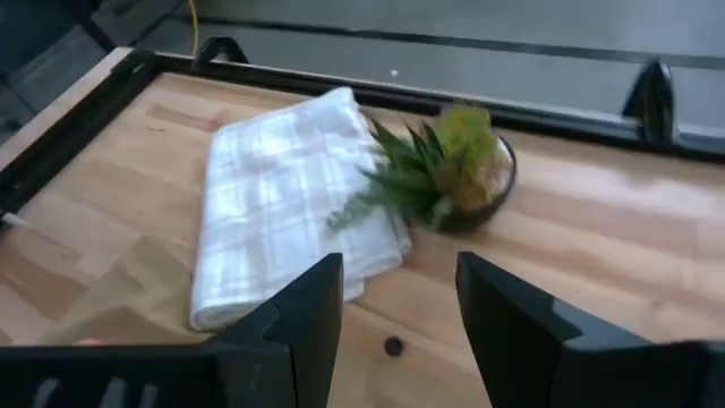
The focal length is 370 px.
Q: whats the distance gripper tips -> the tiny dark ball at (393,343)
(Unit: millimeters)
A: 203
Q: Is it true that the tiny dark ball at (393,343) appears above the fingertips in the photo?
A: no
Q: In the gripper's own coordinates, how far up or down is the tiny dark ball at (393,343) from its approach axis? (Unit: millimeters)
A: down 150
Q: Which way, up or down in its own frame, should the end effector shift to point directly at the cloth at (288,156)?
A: down
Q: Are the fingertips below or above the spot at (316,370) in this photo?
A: above
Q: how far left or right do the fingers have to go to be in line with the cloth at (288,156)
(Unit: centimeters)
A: left 10.1
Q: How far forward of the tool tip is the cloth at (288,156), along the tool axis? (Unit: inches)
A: 12.2
